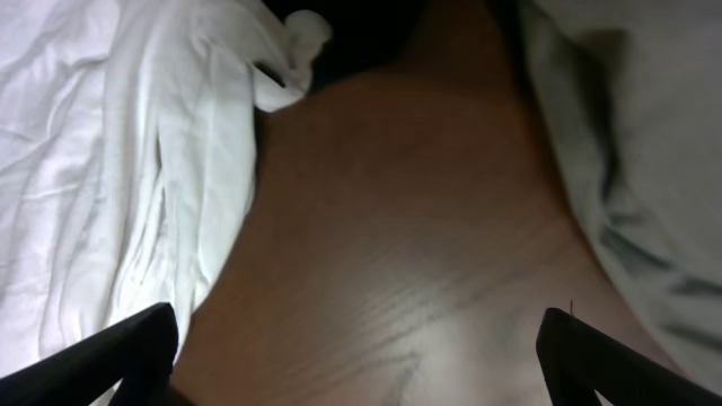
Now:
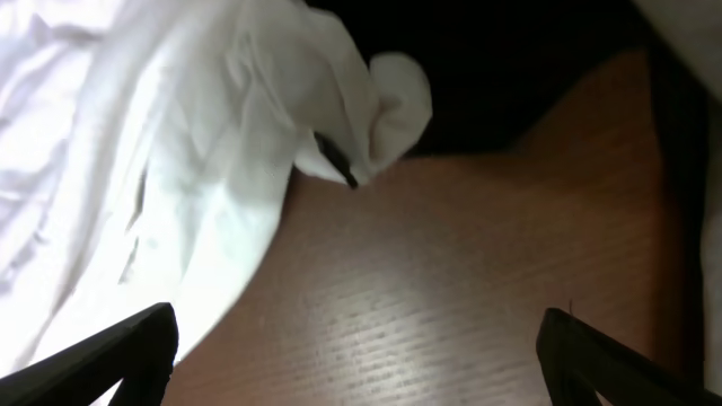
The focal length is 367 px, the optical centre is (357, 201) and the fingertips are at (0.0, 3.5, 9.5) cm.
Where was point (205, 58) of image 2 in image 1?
[177, 40]
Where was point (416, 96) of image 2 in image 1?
[315, 29]
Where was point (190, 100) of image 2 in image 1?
[174, 72]
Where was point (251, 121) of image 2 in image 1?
[217, 76]
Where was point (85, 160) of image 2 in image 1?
[116, 132]
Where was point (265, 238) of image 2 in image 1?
[250, 163]
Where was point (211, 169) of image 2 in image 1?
[200, 118]
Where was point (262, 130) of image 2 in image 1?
[227, 80]
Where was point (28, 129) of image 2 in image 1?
[73, 134]
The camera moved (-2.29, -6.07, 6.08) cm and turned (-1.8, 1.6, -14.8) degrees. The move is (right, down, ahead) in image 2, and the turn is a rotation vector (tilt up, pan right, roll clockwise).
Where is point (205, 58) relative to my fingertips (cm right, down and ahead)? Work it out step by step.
In image 1: (177, 40)
Lens distortion: small
With the camera's turn undone = (177, 40) rotated by (1.8, -1.6, 14.8) degrees = (211, -19)
Parallax in y = -19 - 58 = -77 px
Pixels from centre = -19 - 201 = -220 px
Depth = (focal length · move down - pixels from centre · move ahead) / parallax = (367 · (-6.07) - (-220) · 6.08) / (-77) = (-2227.69 - (-1337.6)) / (-77) = -890.09 / (-77) = 11.6 cm
Right of the camera = (x - centre x) · depth / focal length = (205 - 357) · 11.6 / 367 = -4.8 cm
Down from the camera = (y - centre y) · depth / focal length = (58 - 201) · 11.6 / 367 = -4.5 cm
From the fingertips = (right, down, depth) - fingertips = (-4.8, -4.5, 11.6) - (0.0, 3.5, 9.5) = (-4.8, -8.0, 2.1) cm
Between the fingers? no
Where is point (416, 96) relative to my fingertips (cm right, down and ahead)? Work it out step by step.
In image 1: (315, 29)
Lens distortion: small
With the camera's turn undone = (315, 29) rotated by (1.8, -1.6, 14.8) degrees = (352, 8)
Parallax in y = 8 - 96 = -88 px
Pixels from centre = 8 - 201 = -193 px
Depth = (focal length · move down - pixels from centre · move ahead) / parallax = (367 · (-6.07) - (-193) · 6.08) / (-88) = (-2227.69 - (-1173.44)) / (-88) = -1054.25 / (-88) = 12.0 cm
Right of the camera = (x - centre x) · depth / focal length = (416 - 357) · 12.0 / 367 = 1.9 cm
Down from the camera = (y - centre y) · depth / focal length = (96 - 201) · 12.0 / 367 = -3.4 cm
From the fingertips = (right, down, depth) - fingertips = (1.9, -3.4, 12.0) - (0.0, 3.5, 9.5) = (1.9, -6.9, 2.5) cm
Between the fingers? no
